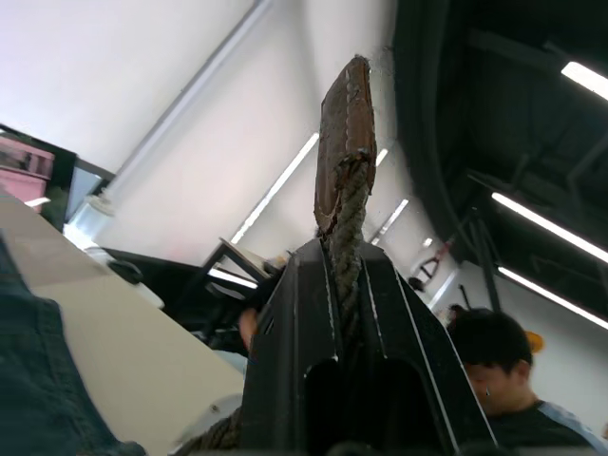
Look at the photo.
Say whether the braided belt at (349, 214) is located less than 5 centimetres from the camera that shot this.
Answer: No
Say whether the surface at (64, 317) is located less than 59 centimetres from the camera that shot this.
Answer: Yes
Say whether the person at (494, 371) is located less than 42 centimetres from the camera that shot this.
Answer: No
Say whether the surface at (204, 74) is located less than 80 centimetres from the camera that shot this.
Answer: No
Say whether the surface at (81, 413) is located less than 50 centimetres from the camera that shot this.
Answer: Yes
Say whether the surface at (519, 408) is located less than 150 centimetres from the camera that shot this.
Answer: Yes
